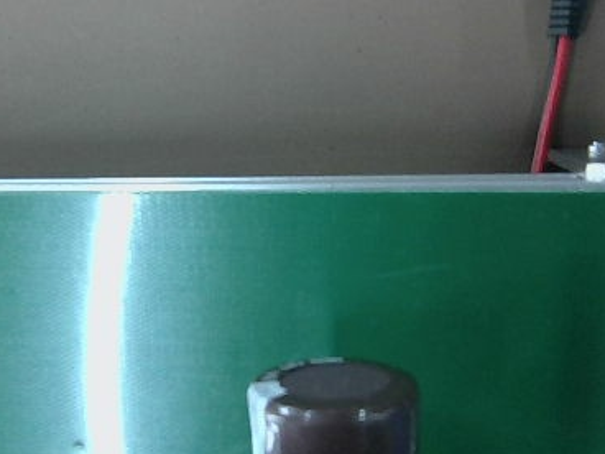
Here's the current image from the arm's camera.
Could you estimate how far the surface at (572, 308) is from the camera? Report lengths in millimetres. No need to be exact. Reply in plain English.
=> It's about 155 mm away.
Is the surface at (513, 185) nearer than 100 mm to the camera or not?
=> No
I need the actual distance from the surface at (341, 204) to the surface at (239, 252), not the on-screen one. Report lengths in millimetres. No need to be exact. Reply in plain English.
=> Estimated: 25 mm.
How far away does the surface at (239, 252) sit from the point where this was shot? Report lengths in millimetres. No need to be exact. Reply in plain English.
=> Estimated at 164 mm.
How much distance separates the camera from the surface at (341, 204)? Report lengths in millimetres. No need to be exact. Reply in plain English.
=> About 159 mm.
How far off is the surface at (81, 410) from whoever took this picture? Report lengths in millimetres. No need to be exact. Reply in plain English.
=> About 176 mm.
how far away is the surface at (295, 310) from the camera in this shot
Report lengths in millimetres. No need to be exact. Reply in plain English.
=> Roughly 164 mm.
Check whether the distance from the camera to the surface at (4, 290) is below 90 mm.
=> No
